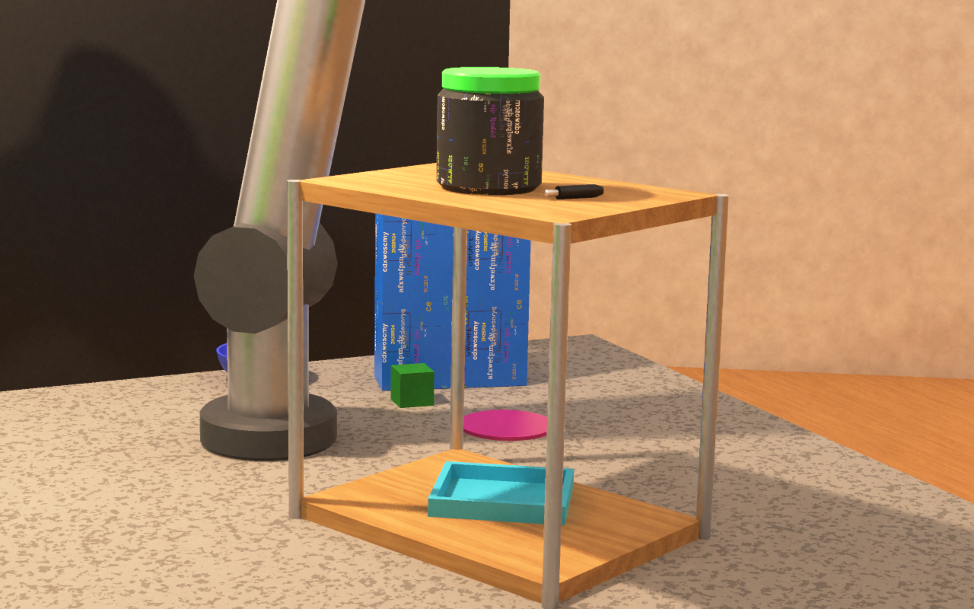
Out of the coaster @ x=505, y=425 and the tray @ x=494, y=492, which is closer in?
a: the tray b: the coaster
a
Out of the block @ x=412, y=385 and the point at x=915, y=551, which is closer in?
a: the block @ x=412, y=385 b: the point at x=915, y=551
b
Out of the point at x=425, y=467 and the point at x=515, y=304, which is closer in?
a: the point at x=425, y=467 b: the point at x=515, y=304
a
